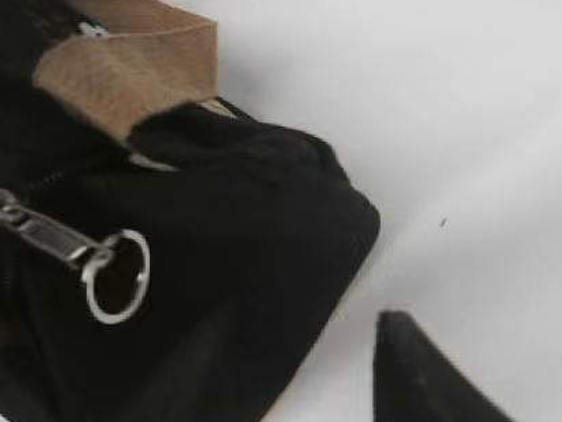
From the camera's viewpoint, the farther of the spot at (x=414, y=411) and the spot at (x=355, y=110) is the spot at (x=355, y=110).
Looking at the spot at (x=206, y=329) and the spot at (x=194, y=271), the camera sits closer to the spot at (x=206, y=329).
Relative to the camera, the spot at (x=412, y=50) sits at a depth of 12.9 in.
